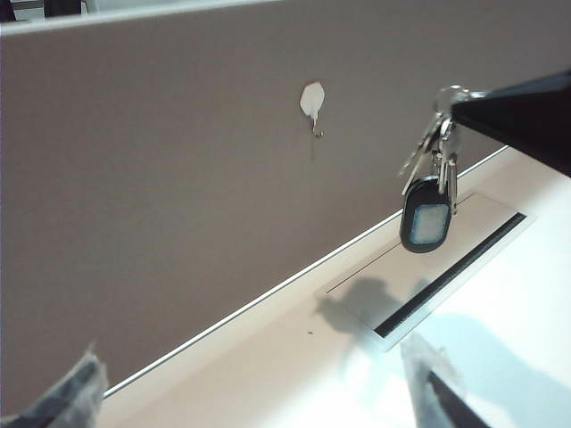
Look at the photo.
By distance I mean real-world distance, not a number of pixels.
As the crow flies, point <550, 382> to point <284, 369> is 277 mm.
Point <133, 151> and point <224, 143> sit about 79 mm from each other.
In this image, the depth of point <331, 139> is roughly 443 mm.
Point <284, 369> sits 432 mm from the camera.
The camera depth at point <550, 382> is 422 mm.
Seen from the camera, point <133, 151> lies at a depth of 299 mm.
